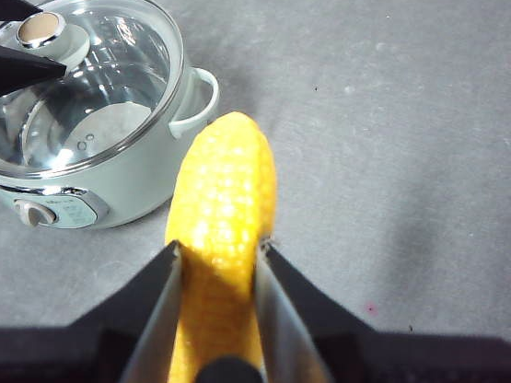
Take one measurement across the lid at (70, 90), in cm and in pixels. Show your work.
True size ~ 14.5 cm
Endpoints: (31, 17), (107, 157)
Size in pixels = sqrt((107 - 31)**2 + (157 - 17)**2) = 159 px
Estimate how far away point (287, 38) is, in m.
0.574
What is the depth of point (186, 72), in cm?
40.7
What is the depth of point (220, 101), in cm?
53.7
